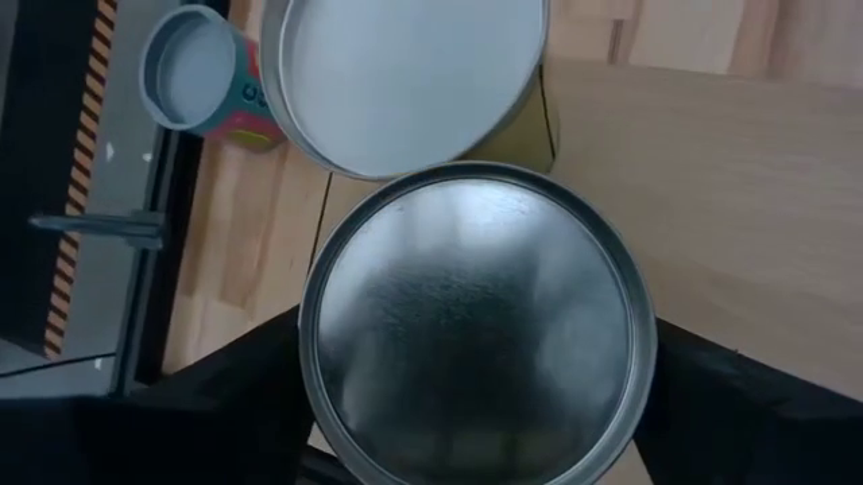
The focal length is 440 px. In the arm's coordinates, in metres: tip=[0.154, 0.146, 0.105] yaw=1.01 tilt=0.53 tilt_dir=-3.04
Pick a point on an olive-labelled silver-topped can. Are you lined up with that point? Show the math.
Olive-labelled silver-topped can: pixel (478, 325)
Where the gripper would land: (474, 322)
Gap right in the image ≈ 0.008 m
Gap up in the image ≈ 0.003 m
Image right, in the arm's axes = (cos(yaw), sin(yaw)) = (cos(1.01), sin(1.01)) = (0.532, 0.847)
Image up, in the arm's axes = (-sin(yaw), cos(yaw)) = (-0.847, 0.532)
Move = gap right * image right + gap up * image up = 0.008 * (0.532, 0.847) + 0.003 * (-0.847, 0.532) = (0.002, 0.008) m
New position = tip + move = (0.154, 0.146) + (0.002, 0.008) = (0.156, 0.154) m
Distance to move = sqrt(0.002^2 + 0.008^2) = 0.008 m
Lined up (within 0.02 m)? 0.008 < 0.02, so yes
